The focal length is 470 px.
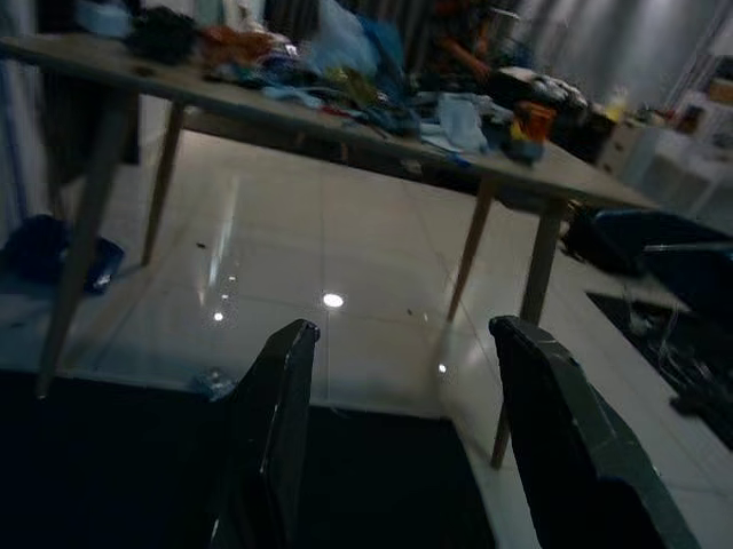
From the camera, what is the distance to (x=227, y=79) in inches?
33.74

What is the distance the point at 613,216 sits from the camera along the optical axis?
0.211 metres

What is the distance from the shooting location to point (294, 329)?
0.326ft

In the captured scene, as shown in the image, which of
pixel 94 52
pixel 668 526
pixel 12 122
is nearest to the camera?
pixel 668 526

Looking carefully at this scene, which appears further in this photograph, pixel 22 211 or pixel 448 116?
pixel 22 211

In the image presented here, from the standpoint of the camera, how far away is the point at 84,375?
1006mm

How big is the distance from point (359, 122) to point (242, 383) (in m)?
0.821

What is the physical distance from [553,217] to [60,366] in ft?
3.614

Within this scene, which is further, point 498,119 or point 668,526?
point 498,119

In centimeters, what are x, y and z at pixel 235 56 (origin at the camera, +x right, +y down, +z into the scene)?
(-27.2, -43.7, 92.8)

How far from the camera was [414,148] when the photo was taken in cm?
79.4

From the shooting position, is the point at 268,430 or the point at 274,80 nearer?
the point at 268,430

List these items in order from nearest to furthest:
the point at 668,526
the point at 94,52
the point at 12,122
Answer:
the point at 668,526 → the point at 94,52 → the point at 12,122

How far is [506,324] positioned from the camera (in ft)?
0.321

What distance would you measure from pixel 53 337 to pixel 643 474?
3.590ft

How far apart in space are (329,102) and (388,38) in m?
0.172

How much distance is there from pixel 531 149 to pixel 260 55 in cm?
57.8

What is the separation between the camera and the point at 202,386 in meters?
1.065

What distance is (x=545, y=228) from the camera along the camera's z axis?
95.1 centimetres

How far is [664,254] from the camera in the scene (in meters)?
0.198

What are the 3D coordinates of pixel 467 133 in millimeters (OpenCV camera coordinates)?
(186, -269, 887)

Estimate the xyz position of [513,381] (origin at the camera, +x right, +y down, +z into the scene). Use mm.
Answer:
(29, 22, 93)
